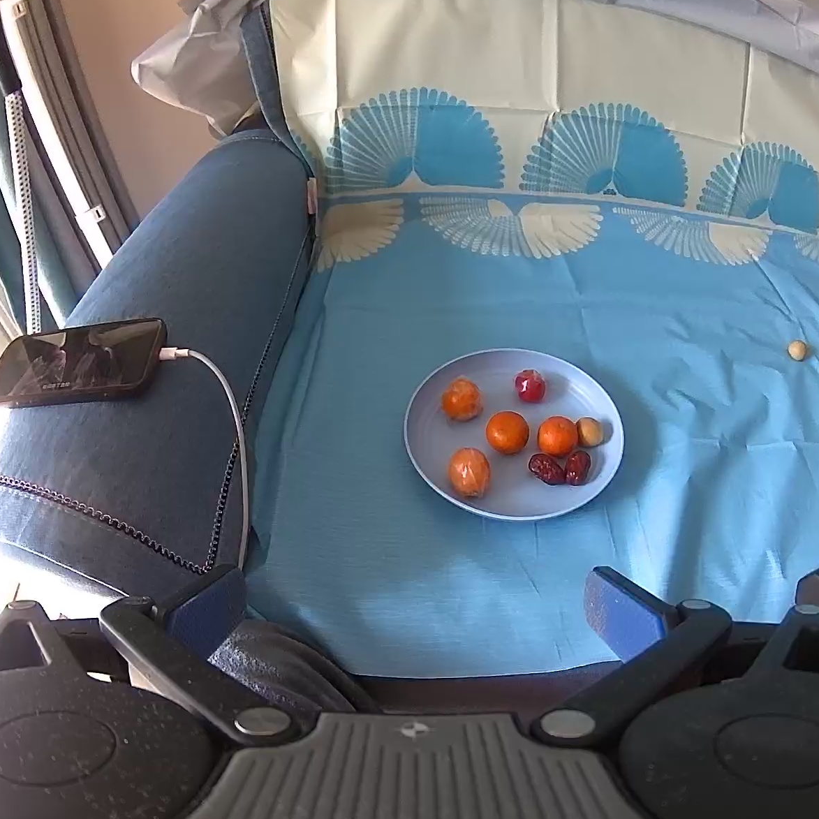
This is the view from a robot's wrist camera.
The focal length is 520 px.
Moving a pointer rightward across the image, is the phone reached after the plastic-wrapped orange-red fruit seen at [462, 402]? Answer in JSON. -> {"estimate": "no"}
If the phone were pushed directly away from the centre of the photo, which way would it move in the image, right or left? Answer in JSON. -> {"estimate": "left"}
